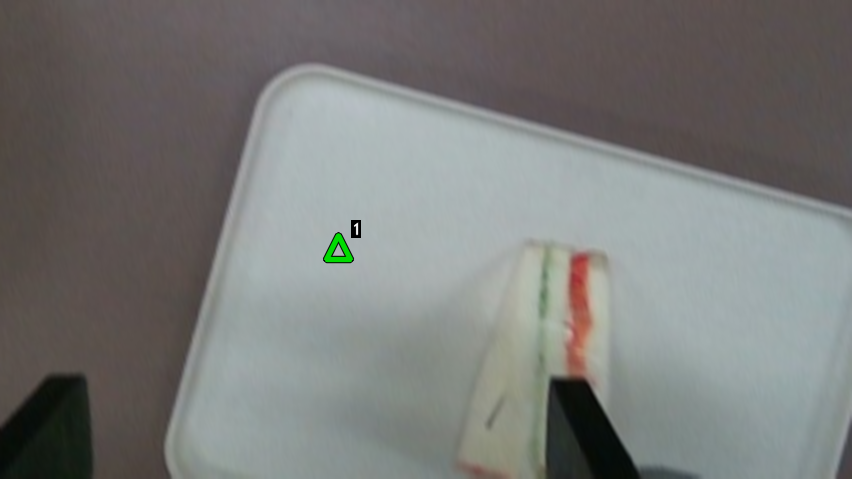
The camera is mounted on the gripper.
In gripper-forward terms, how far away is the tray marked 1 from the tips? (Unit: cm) 29.4 centimeters.
